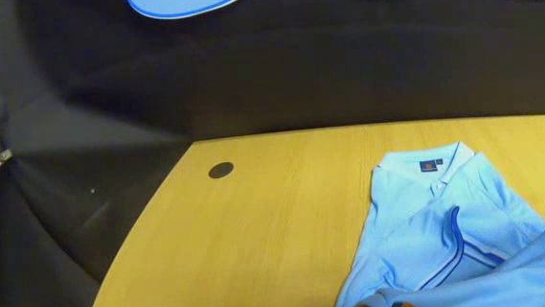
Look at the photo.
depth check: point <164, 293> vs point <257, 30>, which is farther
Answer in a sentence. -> That's point <257, 30>.
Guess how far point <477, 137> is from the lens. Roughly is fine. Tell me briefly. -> 0.46 m, roughly.
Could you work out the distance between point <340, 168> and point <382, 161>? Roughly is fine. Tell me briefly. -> approx 0.07 m
